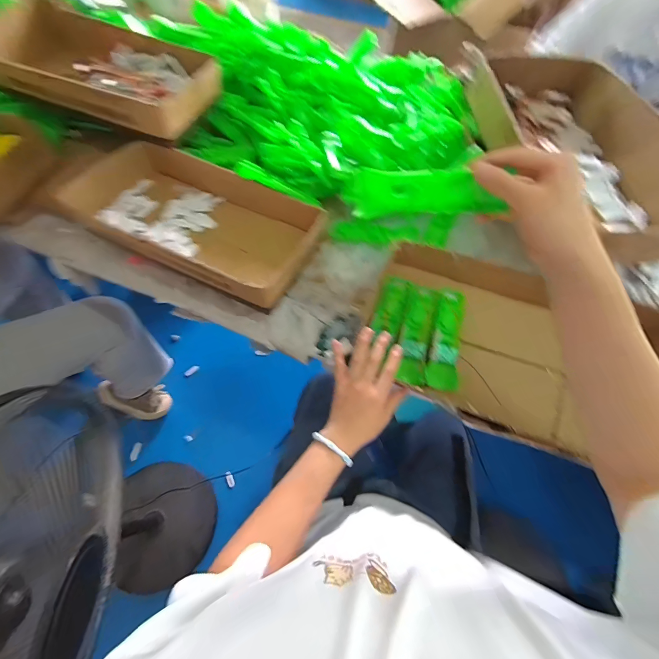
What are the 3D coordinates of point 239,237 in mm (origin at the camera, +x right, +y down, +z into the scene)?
(-171, -176, 625)

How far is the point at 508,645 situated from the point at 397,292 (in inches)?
17.18

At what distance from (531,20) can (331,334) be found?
58.64 inches

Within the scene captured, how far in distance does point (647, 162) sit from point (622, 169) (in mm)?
46

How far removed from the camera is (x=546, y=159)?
0.924 feet

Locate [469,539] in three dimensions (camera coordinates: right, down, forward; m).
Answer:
(0.242, 0.363, 0.565)

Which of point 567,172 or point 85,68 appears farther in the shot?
point 85,68

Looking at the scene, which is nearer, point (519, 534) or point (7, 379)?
point (7, 379)

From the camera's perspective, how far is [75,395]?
1.006 m

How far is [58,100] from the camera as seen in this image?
25.39 inches

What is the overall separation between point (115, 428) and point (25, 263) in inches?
23.12

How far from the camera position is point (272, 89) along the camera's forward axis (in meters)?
0.692

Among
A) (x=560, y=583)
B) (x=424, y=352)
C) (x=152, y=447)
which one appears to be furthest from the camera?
(x=152, y=447)

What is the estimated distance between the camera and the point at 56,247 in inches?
24.86

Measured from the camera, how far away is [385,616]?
0.208 m

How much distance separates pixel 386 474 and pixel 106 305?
3.420 feet

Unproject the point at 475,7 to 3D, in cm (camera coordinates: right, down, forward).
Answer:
(52.4, -115.1, 117.1)

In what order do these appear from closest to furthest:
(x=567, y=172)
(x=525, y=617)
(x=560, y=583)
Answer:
(x=525, y=617), (x=567, y=172), (x=560, y=583)

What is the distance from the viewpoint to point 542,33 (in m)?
1.046

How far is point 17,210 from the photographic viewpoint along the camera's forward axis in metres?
0.642

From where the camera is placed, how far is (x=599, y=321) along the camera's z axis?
30.6cm

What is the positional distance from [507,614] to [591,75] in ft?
2.621

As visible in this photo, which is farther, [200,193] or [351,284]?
[200,193]
